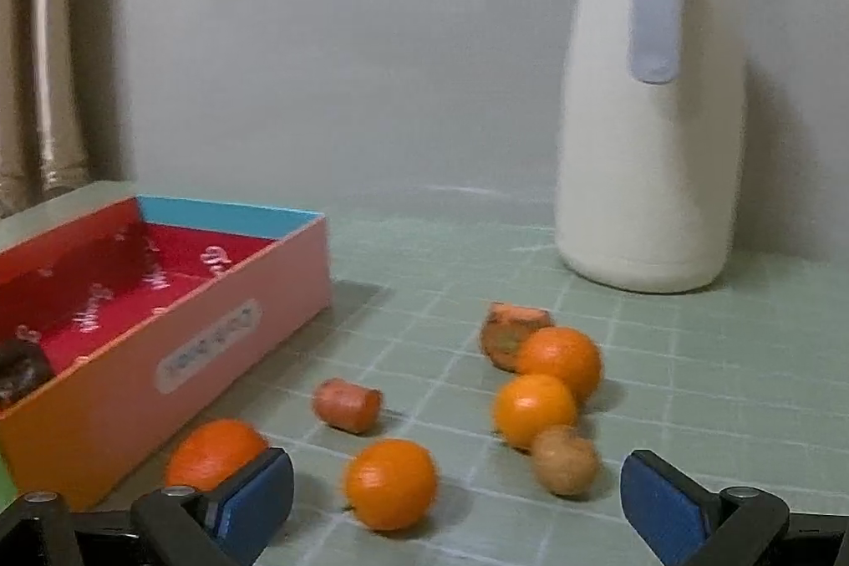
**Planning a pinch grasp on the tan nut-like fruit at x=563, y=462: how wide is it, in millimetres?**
28 millimetres

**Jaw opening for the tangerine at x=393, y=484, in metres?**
0.033 metres

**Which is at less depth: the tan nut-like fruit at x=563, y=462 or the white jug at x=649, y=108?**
The tan nut-like fruit

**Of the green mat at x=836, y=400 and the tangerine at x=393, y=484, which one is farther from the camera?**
The green mat

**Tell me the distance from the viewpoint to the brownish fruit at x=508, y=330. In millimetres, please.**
300 millimetres

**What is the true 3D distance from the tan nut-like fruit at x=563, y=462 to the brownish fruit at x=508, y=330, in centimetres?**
9.5 centimetres

